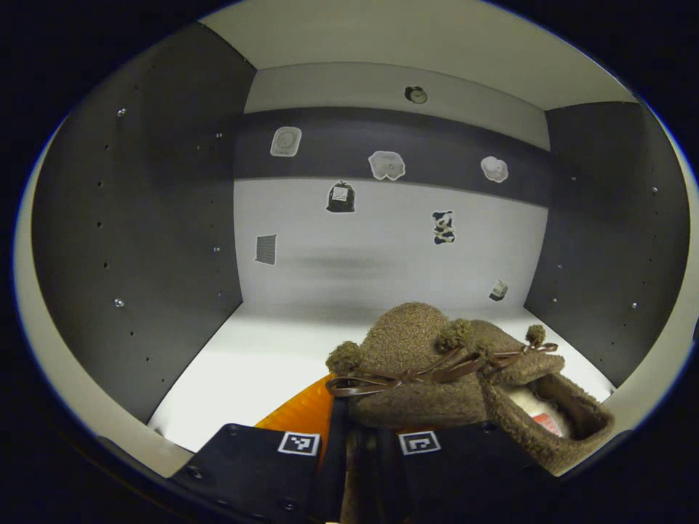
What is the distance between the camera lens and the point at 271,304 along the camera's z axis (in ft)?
1.124

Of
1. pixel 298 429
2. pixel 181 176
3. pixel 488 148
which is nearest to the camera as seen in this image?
pixel 298 429

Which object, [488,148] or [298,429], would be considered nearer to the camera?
[298,429]

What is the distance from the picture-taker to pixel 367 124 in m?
0.245

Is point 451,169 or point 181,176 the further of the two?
point 451,169

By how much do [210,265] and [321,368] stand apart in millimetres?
187

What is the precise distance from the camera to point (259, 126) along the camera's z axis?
0.790ft

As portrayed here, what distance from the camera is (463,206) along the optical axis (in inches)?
11.32

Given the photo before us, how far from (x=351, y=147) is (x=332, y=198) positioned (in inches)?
3.10

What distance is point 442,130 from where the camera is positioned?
0.802 ft

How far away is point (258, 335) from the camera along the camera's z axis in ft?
0.855

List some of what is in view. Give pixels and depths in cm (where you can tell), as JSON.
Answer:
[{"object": "shoe cabinet", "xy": [135, 240]}, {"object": "back panel", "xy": [368, 255], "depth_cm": 31.4}, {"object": "white shelf", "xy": [237, 364], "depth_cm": 20.2}, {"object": "brown fuzzy slipper", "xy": [404, 371]}]

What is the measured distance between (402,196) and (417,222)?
4.4 cm

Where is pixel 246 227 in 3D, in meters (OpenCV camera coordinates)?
(-0.143, -0.054, 0.298)

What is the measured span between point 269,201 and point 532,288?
465mm

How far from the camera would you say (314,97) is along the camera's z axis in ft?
0.738

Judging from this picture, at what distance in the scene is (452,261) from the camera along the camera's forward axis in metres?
0.318

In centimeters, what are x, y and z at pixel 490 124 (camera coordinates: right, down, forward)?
(19.8, -22.5, 23.2)
